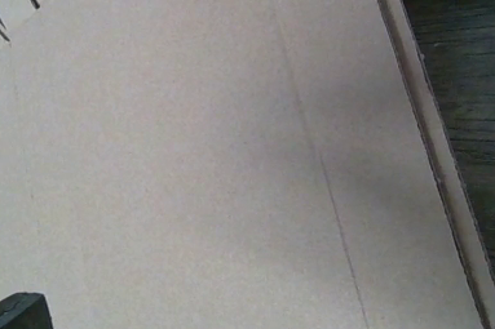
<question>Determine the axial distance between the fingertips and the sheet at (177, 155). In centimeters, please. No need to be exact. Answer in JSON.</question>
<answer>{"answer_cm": 8}</answer>
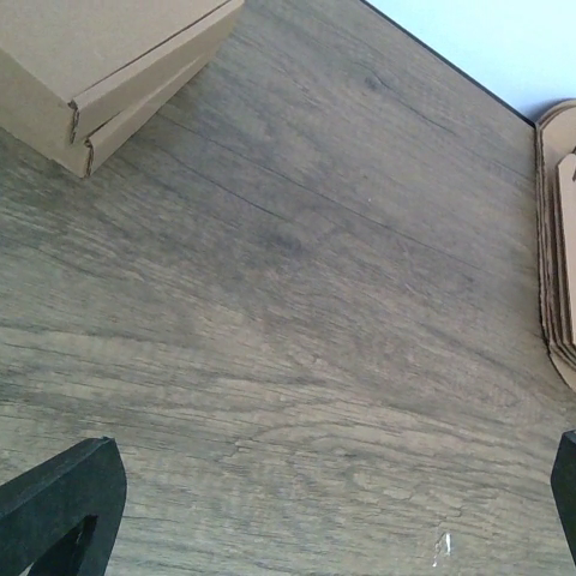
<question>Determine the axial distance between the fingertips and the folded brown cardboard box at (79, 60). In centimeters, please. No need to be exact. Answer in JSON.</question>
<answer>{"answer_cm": 16}</answer>
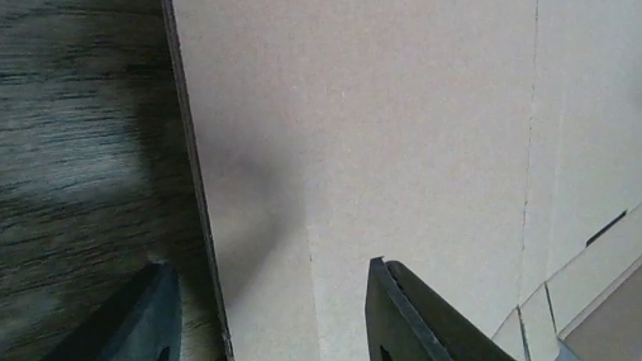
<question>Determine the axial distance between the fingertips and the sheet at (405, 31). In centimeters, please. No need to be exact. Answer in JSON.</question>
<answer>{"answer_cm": 6}</answer>
